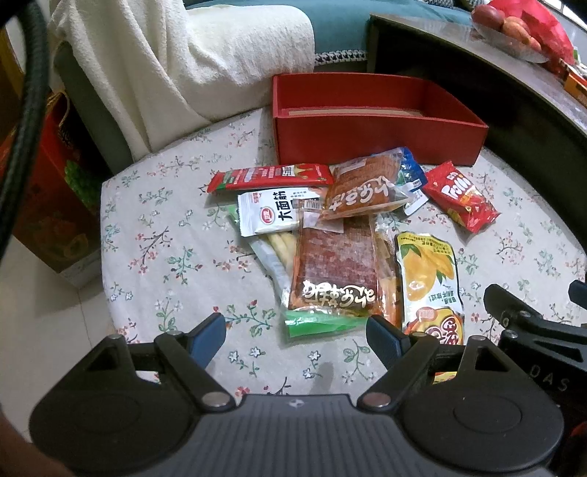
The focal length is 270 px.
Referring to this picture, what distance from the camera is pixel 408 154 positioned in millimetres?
283

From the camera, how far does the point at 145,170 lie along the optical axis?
34.7 cm

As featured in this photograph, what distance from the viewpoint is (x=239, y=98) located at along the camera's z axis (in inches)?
14.81

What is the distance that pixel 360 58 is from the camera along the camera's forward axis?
0.442 meters

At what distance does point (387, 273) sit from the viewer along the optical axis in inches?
9.17

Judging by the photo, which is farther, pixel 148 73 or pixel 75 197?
pixel 75 197

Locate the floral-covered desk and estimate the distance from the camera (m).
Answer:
[164,257], 0.259 m

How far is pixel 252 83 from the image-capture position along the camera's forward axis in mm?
360

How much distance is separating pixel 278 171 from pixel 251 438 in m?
0.285

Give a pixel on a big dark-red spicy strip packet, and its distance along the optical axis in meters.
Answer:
(336, 268), 0.221 meters

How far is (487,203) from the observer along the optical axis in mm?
271

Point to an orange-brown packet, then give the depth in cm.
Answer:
(363, 187), 22.5 cm

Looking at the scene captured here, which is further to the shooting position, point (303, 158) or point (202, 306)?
point (303, 158)

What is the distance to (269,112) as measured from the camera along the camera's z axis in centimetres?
41.9

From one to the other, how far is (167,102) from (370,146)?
282 millimetres

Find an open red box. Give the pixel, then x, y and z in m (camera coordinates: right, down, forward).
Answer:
[378,136], at (0.098, -0.140, 0.293)

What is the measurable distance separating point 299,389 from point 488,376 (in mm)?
162

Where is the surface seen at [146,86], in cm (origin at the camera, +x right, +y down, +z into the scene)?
(-19.9, -22.3, 27.2)

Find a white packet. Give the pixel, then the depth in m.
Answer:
(269,213), 0.256 m

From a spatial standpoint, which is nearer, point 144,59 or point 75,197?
point 144,59

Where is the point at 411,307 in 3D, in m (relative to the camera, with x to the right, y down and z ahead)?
(0.096, 0.045, 0.212)

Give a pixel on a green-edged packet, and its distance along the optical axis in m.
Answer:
(319, 323), 0.203 m

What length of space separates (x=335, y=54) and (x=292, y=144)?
272 mm
